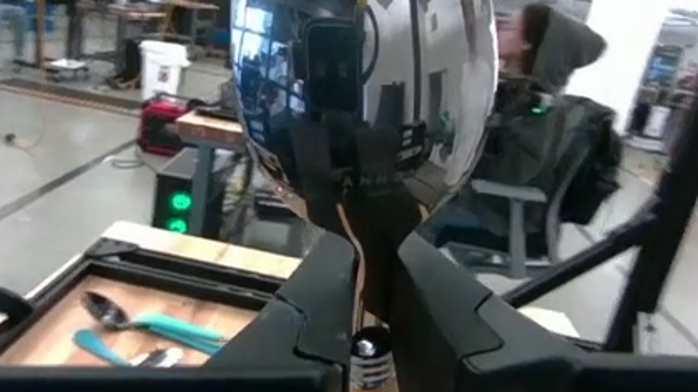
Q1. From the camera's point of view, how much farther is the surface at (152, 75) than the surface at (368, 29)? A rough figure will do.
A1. The surface at (152, 75) sits deeper in the scene than the surface at (368, 29), by 4.6 metres.

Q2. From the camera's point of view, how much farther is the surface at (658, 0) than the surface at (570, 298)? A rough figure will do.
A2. The surface at (658, 0) sits deeper in the scene than the surface at (570, 298), by 1.8 metres.

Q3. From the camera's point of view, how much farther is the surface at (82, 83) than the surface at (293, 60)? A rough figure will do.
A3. The surface at (82, 83) sits deeper in the scene than the surface at (293, 60), by 5.0 metres.

